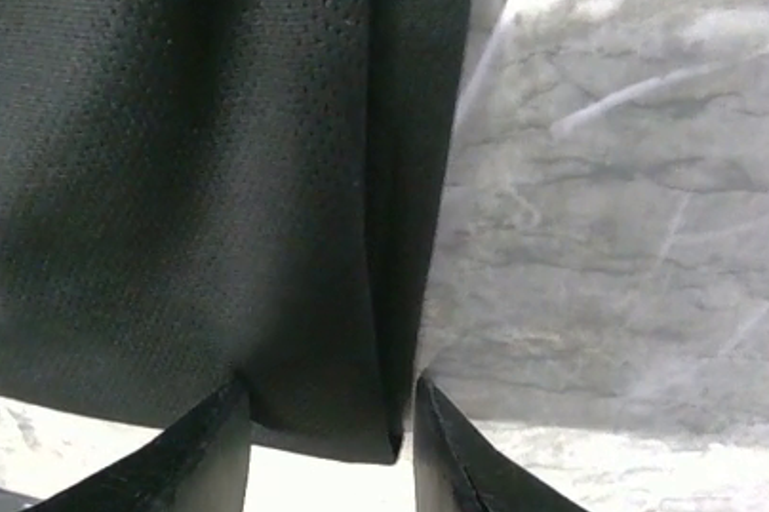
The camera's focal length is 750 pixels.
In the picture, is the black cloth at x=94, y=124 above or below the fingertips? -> In the picture, the black cloth at x=94, y=124 is above the fingertips.
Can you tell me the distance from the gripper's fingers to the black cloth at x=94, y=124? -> That's about 72 millimeters.
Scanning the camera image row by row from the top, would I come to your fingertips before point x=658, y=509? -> Yes.
